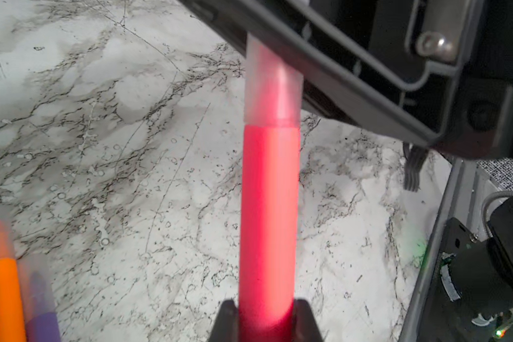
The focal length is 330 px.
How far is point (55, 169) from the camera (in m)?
0.258
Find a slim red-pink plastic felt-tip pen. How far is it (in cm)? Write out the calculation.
Location: (268, 210)
Edges: (240, 227), (296, 229)
Apparent size = √((296 − 240)² + (229 − 227)²) = 56 px
True size ≈ 1.5 cm
Depth = focal length × true size ÷ apparent size = 330 × 1.5 ÷ 56 = 8.8 cm
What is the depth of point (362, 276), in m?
0.334
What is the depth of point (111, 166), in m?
0.281
